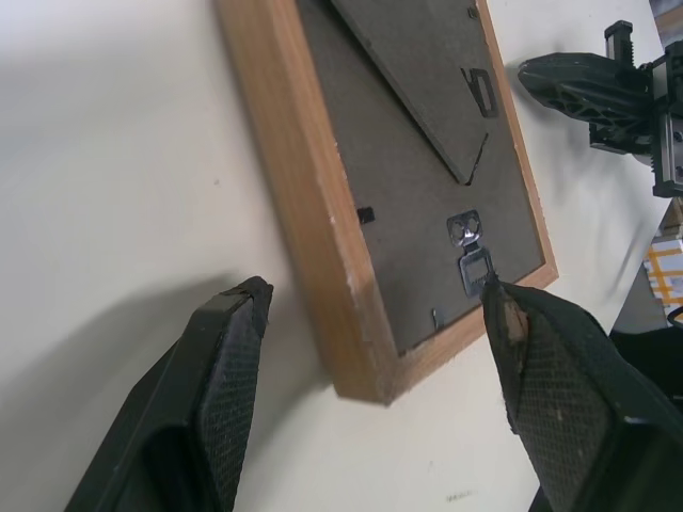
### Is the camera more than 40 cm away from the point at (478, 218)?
nope

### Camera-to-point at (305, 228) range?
About 11.2 cm.

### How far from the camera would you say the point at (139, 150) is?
Approximately 10.2 cm.

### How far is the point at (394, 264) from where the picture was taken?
About 12.0 cm.

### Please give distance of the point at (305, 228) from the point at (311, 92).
approx 3.5 cm

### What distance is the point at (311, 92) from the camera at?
Somewhere near 10.6 cm.

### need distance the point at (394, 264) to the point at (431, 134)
It's about 4.9 cm.

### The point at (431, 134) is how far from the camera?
Roughly 13.9 cm from the viewpoint.

